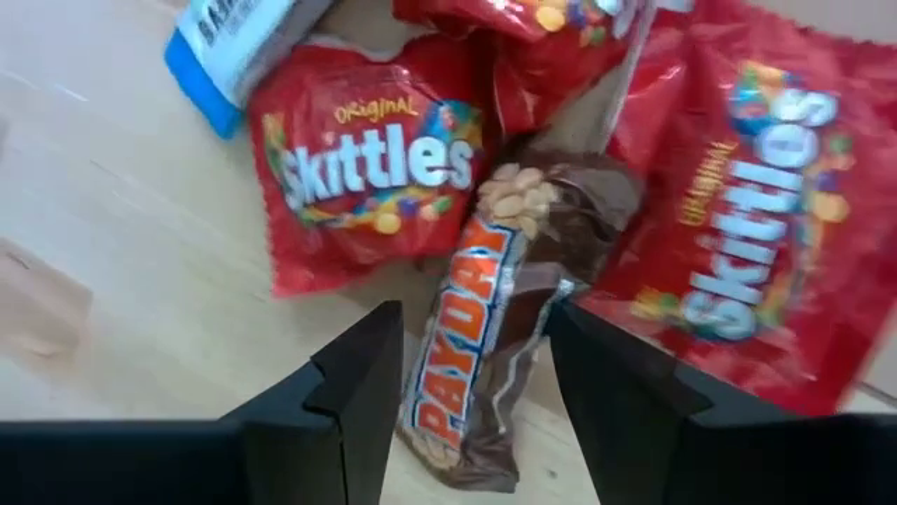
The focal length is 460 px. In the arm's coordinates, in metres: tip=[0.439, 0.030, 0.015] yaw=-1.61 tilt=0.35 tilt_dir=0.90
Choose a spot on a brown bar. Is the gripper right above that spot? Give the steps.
Brown bar: pixel (484, 328)
Going straight down, the gripper lands at: (490, 326)
Gap right in the picture ≈ -0.001 m
Gap up in the picture ≈ 0.001 m
Picture right, in the arm's axes = (cos(yaw), sin(yaw)) = (cos(-1.61), sin(-1.61)) = (-0.039, -0.999)
Picture up, in the arm's axes = (-sin(yaw), cos(yaw)) = (0.999, -0.039)
Move = gap right × picture right + gap up × picture up = -0.001 × (-0.039, -0.999) + 0.001 × (0.999, -0.039) = (0.001, 0.001) m
Goal = tip + move = (0.439, 0.030) + (0.001, 0.001) = (0.440, 0.031) m
Distance to move = √(0.001² + 0.001²) = 0.001 m
Lined up (within 0.02 m)? 0.001 < 0.02, so yes
